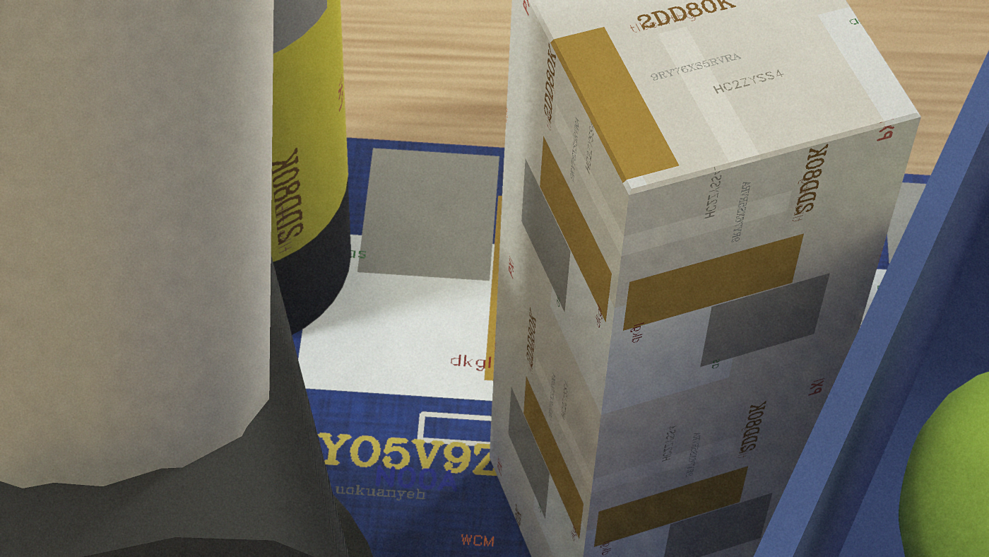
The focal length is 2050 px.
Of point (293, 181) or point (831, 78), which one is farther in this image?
point (293, 181)

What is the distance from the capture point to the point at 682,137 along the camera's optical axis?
424 millimetres

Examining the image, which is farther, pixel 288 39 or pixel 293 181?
pixel 293 181

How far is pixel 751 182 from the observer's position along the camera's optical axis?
0.427 m

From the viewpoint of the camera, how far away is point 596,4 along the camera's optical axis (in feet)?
1.465

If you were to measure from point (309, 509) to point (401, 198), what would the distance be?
0.246m

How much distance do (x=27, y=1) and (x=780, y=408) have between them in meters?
0.255

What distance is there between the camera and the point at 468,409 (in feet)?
2.047

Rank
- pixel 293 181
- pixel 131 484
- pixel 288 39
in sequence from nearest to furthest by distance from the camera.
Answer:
pixel 131 484
pixel 288 39
pixel 293 181

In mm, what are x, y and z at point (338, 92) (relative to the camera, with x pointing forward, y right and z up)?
(585, -44, 53)

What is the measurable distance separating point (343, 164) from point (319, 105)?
4.3 centimetres

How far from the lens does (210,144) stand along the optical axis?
0.355 m

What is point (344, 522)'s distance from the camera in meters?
0.559

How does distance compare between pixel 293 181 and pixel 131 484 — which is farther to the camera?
pixel 293 181

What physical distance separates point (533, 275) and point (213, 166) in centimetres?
15.8

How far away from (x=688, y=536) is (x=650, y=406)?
2.87 inches

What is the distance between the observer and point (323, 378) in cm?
62.9

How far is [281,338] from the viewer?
473 mm

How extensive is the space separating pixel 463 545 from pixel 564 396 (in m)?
0.103

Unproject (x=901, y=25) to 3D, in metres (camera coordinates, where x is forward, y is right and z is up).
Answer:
(0.731, 0.145, 0.090)

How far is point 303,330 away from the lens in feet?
2.100

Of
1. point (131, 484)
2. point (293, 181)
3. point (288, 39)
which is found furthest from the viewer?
point (293, 181)

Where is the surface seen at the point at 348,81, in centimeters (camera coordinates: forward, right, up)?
(70.7, -5.0, 6.8)
